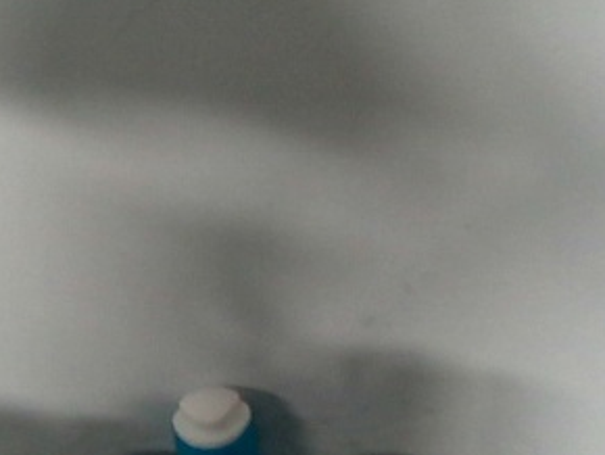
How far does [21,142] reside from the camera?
5.64 inches

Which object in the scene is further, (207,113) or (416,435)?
(416,435)

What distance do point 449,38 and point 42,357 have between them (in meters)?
0.099

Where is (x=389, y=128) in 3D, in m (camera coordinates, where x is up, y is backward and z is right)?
(0.018, -0.146, 0.015)

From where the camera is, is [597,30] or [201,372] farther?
[201,372]

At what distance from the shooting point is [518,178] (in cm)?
15.0

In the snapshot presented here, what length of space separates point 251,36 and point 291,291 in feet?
0.161

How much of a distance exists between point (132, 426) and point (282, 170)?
0.064 meters

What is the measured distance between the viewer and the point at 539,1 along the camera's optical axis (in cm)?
13.9

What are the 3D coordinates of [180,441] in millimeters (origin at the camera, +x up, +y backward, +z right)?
(-41, -154, -24)

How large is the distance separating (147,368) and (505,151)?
8.1 cm

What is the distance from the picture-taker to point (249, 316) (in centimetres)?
15.8

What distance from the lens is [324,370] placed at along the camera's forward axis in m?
0.163

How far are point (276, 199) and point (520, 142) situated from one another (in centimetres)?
4.5

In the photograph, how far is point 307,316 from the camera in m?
0.159

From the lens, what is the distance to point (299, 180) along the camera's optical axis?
14.8 centimetres

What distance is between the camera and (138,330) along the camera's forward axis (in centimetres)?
15.8

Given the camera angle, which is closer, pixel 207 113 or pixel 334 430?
pixel 207 113

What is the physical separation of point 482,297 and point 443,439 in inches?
1.31

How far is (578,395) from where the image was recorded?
16.8cm

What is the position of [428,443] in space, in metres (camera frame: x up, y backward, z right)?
(-0.045, -0.171, 0.026)
